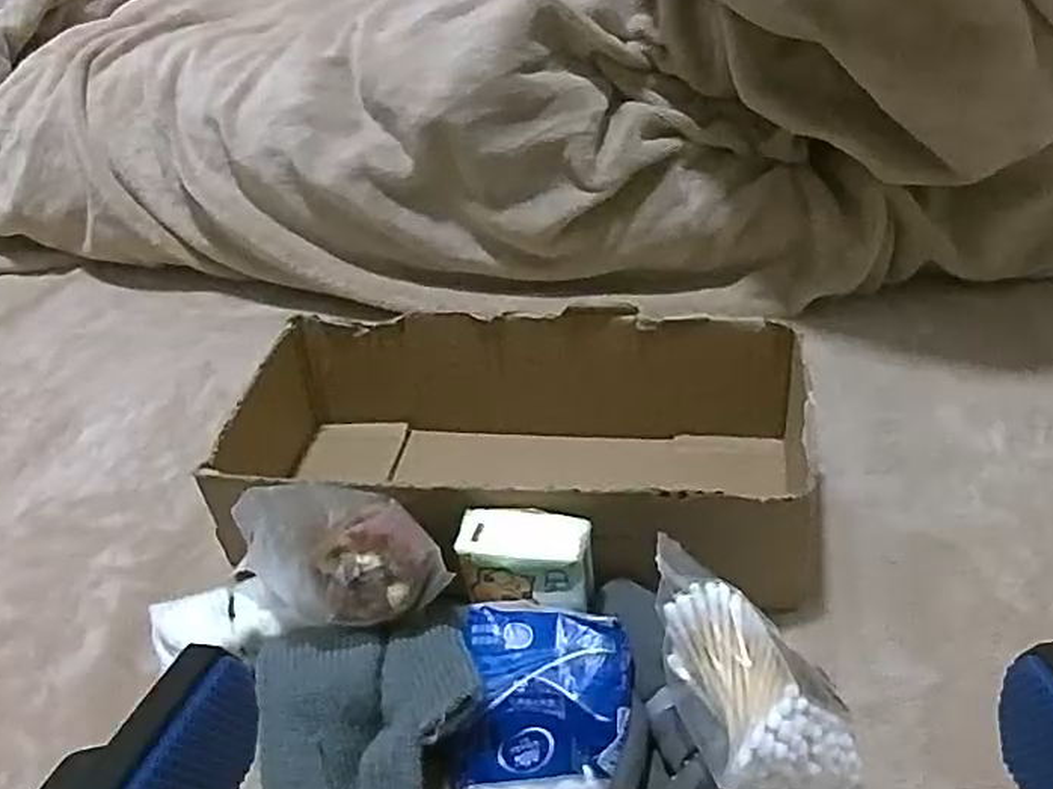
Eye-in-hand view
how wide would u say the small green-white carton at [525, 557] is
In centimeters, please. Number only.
3.4
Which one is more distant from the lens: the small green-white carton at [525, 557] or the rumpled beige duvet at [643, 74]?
rumpled beige duvet
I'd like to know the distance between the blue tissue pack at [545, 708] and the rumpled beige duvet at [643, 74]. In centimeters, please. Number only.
39.7
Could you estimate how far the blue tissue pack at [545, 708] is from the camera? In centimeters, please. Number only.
30.6
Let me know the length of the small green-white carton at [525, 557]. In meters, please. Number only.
0.052
